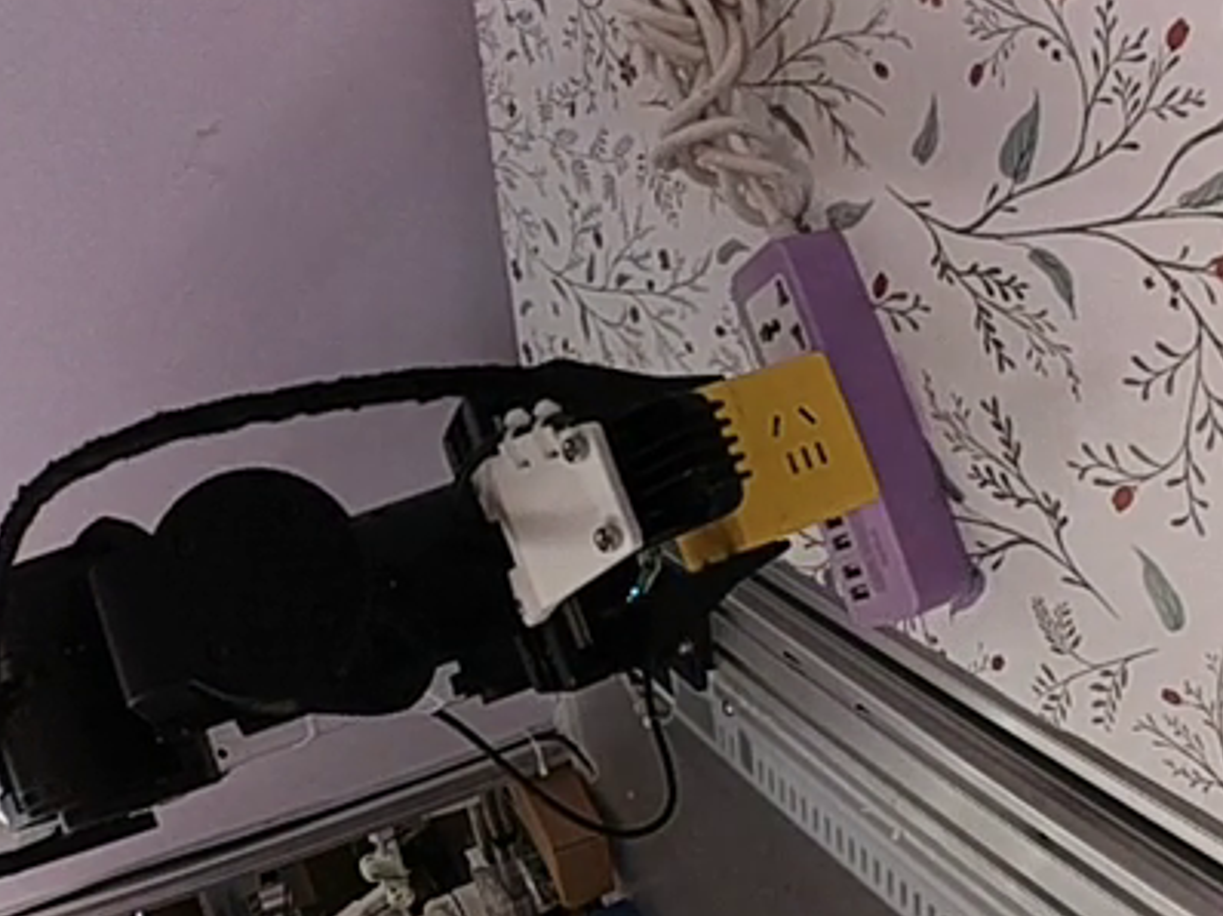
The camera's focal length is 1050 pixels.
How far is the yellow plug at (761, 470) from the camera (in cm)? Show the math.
Actual span ≈ 5.8 cm
Endpoints: (728, 379), (785, 535)
Apparent span = √((785 - 728)² + (535 - 379)²) = 166 px
Distance = focal length × actual span / apparent span = 1050 × 5.8 / 166 = 36.7 cm
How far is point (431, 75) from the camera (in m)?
0.737
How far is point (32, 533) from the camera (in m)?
0.681
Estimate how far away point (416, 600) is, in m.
0.316
